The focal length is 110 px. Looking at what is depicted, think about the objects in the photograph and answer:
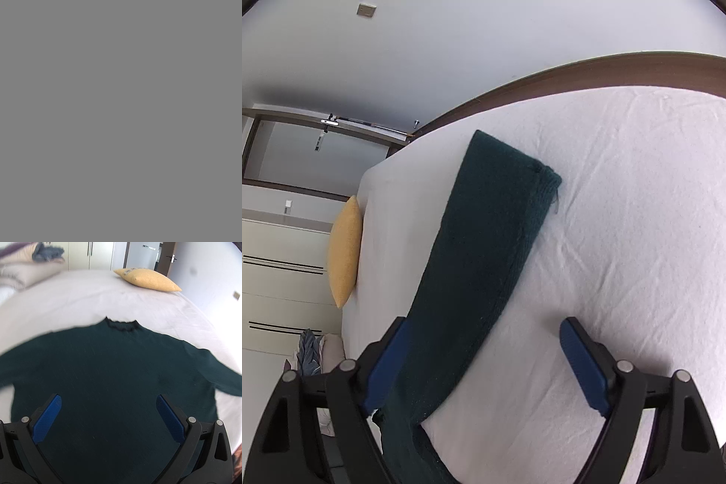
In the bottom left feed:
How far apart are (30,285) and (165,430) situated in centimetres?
127.3

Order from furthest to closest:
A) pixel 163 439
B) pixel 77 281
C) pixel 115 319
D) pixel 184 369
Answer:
pixel 77 281 > pixel 115 319 > pixel 184 369 > pixel 163 439

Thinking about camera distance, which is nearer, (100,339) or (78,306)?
(100,339)

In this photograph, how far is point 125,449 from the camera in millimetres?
181

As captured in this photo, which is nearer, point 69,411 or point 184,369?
point 69,411

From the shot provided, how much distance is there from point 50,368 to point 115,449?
24.6 cm

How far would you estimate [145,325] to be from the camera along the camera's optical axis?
0.440 meters

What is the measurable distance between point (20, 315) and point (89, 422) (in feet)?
2.176

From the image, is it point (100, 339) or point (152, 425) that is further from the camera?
point (100, 339)

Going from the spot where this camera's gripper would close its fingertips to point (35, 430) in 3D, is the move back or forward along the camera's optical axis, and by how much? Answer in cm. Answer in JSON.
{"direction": "back", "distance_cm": 7.7}

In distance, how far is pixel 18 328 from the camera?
355 mm

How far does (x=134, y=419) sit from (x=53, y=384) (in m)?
0.200

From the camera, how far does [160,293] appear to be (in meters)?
0.731

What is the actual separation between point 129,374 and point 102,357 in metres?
0.086

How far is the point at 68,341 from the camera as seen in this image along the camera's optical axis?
0.319 meters

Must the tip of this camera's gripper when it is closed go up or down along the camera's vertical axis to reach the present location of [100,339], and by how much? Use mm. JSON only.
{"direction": "up", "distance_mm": 104}

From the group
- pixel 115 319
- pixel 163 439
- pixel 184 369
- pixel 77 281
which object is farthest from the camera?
pixel 77 281

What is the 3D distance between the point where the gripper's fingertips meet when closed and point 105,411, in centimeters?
11.7

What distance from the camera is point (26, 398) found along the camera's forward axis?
199mm

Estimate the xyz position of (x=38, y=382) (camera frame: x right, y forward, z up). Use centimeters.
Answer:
(-20.4, 22.9, -5.1)

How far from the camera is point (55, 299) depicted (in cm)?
52.6

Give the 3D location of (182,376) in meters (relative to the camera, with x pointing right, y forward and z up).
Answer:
(0.177, 0.296, -0.038)

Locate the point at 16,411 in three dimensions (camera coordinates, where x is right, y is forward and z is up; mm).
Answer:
(-238, 166, -117)

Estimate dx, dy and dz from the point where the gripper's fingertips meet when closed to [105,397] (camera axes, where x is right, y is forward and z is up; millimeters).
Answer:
(-16, 113, -41)

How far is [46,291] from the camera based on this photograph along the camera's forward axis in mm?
622

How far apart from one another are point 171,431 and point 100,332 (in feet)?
1.075

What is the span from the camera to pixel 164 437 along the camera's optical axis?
0.200 m
